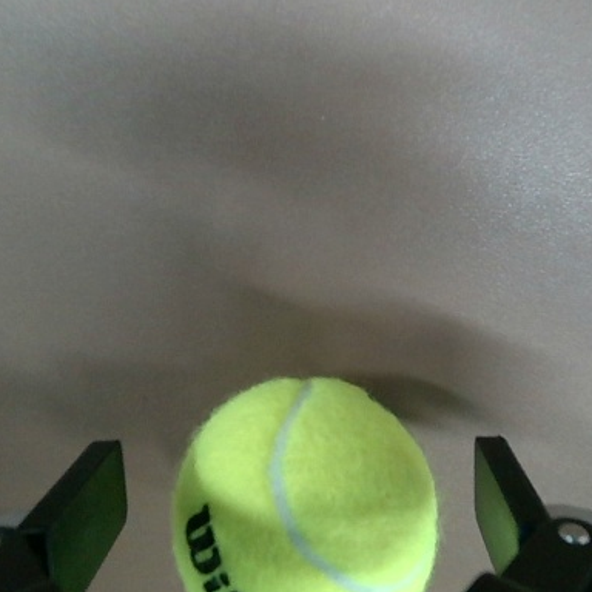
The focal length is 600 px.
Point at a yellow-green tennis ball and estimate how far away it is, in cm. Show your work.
Position in the image: (302, 504)
Edge pixels: (174, 491), (433, 491)
Span in the image = 433 − 174 = 259 px
True span ≈ 6.5 cm
Depth = focal length × true span ÷ span in the image = 600 × 6.5 ÷ 259 = 15.1 cm
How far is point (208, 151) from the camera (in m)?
0.18
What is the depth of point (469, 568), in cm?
19.8
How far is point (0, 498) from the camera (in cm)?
20.4
